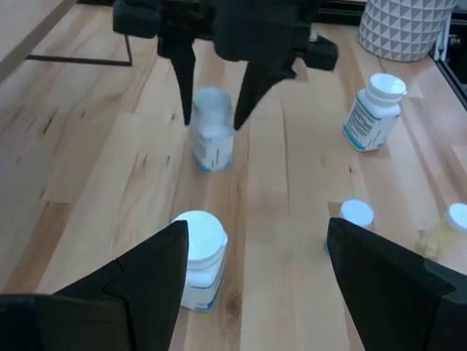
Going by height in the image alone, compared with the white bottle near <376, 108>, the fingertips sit lower.
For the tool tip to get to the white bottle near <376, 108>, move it 156 mm right, 9 mm up and 265 mm forward.
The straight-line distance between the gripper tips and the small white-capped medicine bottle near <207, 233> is 110 mm.
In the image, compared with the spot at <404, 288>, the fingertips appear higher.
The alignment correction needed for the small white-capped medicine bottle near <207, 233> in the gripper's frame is 25 mm left and 53 mm down.
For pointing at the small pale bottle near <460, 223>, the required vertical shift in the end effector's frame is down.
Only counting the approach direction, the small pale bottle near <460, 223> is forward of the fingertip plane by 136 mm.
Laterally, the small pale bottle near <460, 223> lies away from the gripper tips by 182 mm right.
